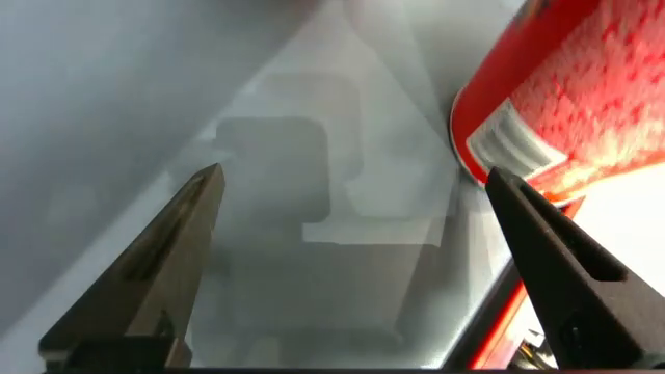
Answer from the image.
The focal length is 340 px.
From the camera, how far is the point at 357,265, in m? 0.136 m
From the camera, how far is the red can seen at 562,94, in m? 0.093 m
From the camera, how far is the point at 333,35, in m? 0.165 m
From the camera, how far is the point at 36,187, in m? 0.148 m
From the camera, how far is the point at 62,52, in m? 0.167 m
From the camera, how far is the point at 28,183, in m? 0.149 m
